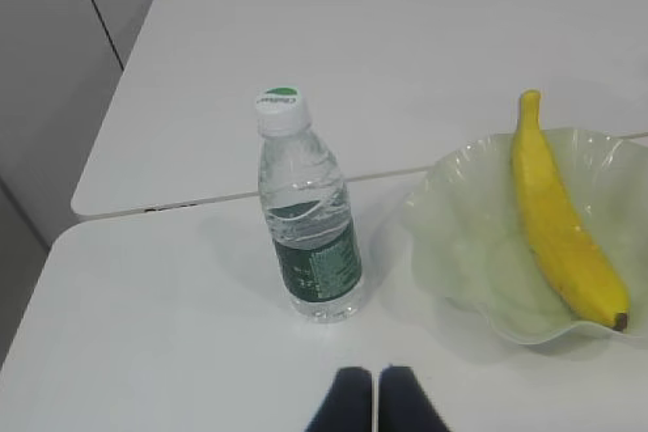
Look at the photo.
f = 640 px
To pick up the bottle, how wide is it across? I need it in cm. No need to be exact. Reply in plain English.
The bottle: about 5cm.
How far is it from the banana near (577, 271) over to the green label near (318, 275)? I need it in cm. No need to be exact. Reply in plain English.
About 17cm, straight-line.
How much distance separates the camera from the green label near (318, 275)? I need it in cm. No need to be exact. Reply in plain English.
Close to 43cm.
